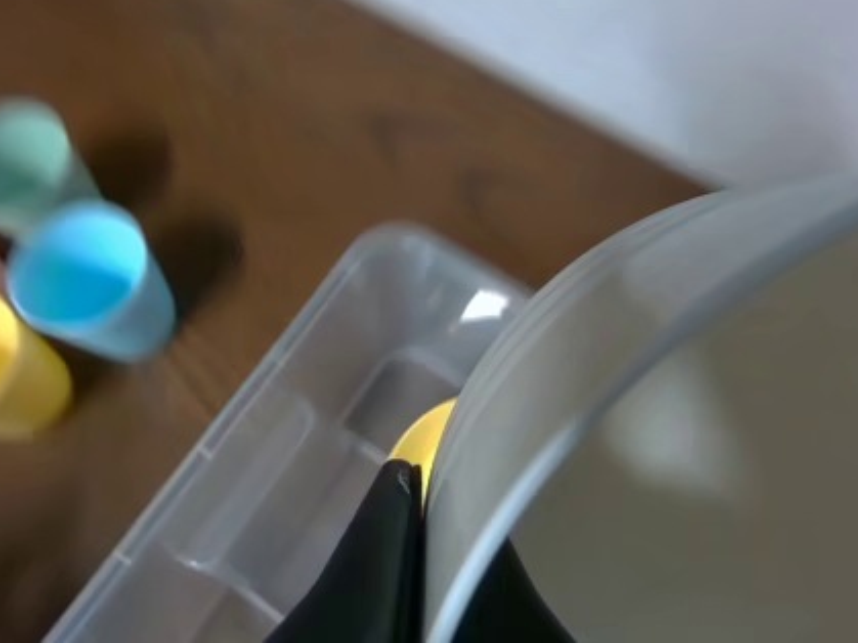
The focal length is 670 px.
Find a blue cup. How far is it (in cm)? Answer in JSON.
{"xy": [87, 283], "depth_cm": 39.4}
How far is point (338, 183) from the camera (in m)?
0.487
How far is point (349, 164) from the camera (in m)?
0.493
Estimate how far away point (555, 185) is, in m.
0.486
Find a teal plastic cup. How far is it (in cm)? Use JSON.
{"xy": [13, 173], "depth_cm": 42.9}
